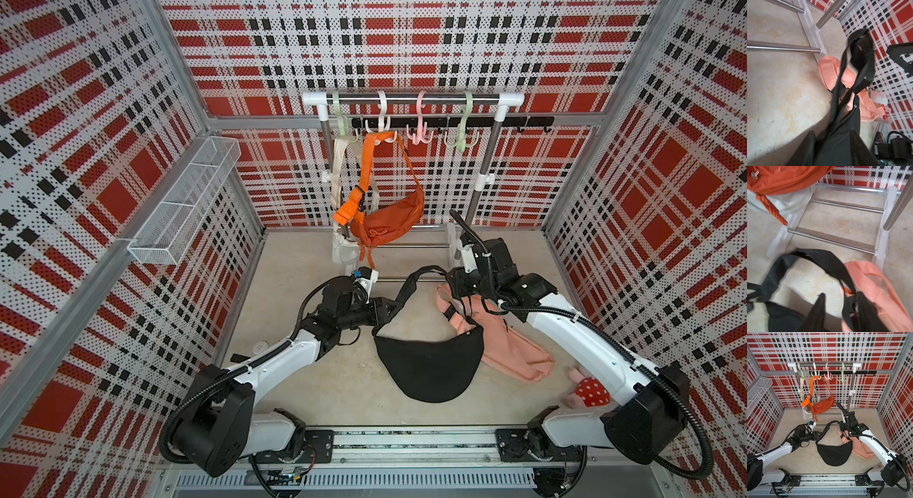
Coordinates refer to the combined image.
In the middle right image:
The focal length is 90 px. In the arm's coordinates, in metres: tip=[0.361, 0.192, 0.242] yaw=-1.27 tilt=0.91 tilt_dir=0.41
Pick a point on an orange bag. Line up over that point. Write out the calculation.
Orange bag: pixel (781, 178)
Spot straight below the gripper: (850, 296)
Offset right in the image ≈ -0.120 m
Offset up in the image ≈ 0.195 m
Image right, in the arm's axes = (cos(yaw), sin(yaw)) = (cos(-1.27), sin(-1.27)) = (0.296, -0.955)
Image up, in the arm's axes = (-sin(yaw), cos(yaw)) = (0.955, 0.296)
Move = offset right · image right + offset up · image up = -0.120 · (0.296, -0.955) + 0.195 · (0.955, 0.296) = (0.151, 0.172) m
Goal = tip + move = (0.361, 0.192) + (0.151, 0.172) = (0.512, 0.364) m
Length of the move = √(0.151² + 0.172²) = 0.229 m
Already lined up (within 0.02 m)? 0.229 ≥ 0.02, so no
